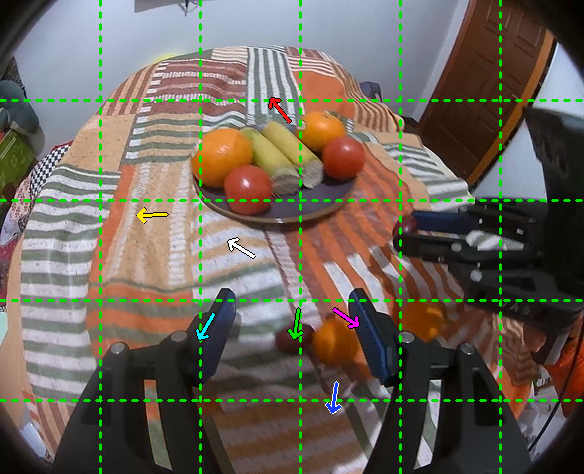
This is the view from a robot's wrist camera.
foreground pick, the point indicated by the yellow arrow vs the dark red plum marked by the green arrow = the dark red plum marked by the green arrow
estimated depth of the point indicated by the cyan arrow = 0.074 metres
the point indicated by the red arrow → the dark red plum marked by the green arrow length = 0.395 metres
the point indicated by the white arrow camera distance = 0.193 metres
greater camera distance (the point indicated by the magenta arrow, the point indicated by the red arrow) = the point indicated by the red arrow
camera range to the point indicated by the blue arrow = 0.109 metres
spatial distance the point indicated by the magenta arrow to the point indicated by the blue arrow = 0.074 metres
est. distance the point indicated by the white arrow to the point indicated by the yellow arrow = 0.117 metres
